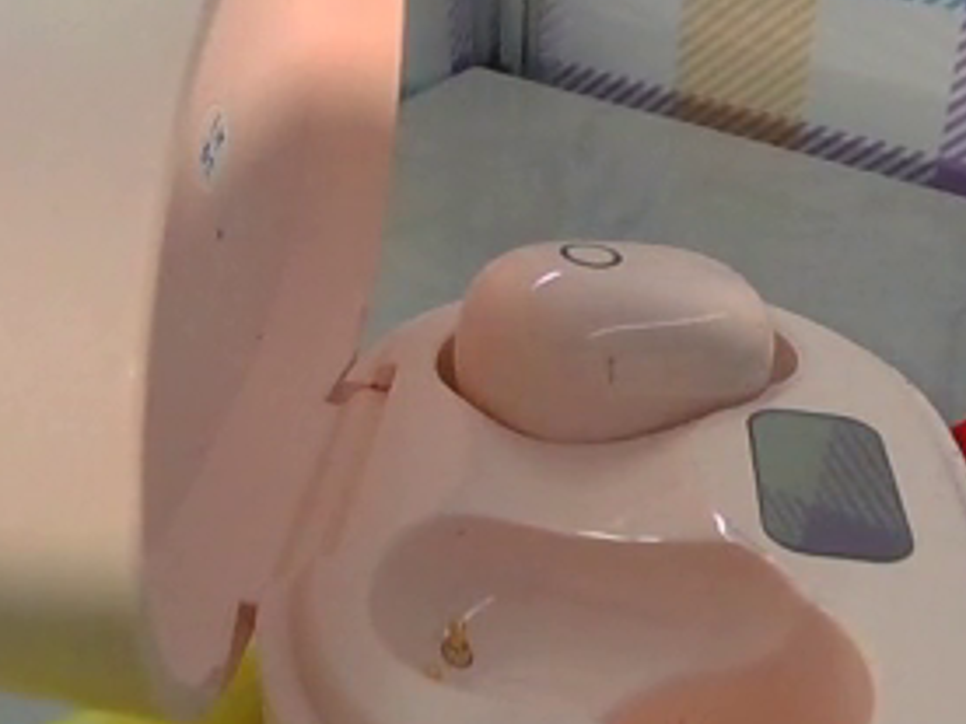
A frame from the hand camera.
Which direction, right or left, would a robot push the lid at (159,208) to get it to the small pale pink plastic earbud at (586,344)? right
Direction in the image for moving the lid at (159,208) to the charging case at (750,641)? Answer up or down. down
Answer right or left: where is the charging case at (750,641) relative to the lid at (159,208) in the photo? right
